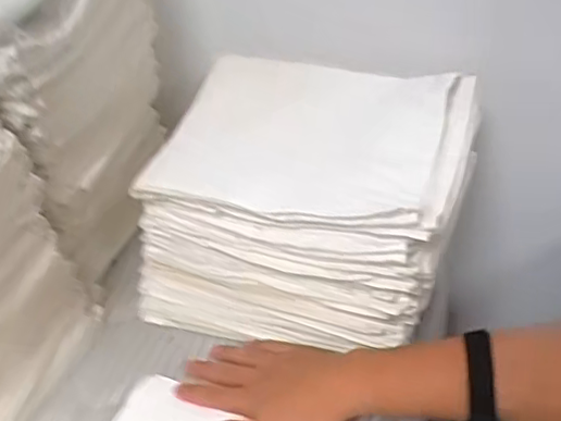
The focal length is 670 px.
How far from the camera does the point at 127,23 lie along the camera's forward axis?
0.69 metres

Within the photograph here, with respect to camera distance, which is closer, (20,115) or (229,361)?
(20,115)

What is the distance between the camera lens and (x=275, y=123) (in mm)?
618

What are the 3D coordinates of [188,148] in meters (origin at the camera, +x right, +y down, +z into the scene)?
(-0.088, -0.059, 0.652)

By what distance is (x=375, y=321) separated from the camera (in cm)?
59.1

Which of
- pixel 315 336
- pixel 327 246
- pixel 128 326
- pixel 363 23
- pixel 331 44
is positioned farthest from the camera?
pixel 331 44

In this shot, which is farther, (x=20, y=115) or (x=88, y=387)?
(x=88, y=387)

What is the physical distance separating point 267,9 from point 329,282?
573 millimetres

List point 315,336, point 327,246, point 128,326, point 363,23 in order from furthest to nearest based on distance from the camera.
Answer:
point 363,23, point 128,326, point 315,336, point 327,246

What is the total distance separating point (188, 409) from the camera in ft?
2.04

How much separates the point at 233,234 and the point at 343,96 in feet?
0.54

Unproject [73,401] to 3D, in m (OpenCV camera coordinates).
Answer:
(-0.199, 0.185, 0.656)

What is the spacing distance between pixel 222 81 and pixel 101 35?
133 mm

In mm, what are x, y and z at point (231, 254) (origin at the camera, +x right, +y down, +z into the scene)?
(-45, 40, 619)

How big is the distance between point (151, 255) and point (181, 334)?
93 millimetres

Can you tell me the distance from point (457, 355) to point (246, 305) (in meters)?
0.22

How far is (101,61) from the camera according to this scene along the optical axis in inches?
27.21

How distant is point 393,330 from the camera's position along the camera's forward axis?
23.40 inches

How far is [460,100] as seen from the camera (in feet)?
2.06

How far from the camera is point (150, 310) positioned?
0.71 m

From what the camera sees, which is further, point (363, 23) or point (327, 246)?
point (363, 23)

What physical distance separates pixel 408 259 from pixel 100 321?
1.146 ft

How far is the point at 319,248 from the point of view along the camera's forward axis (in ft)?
1.86
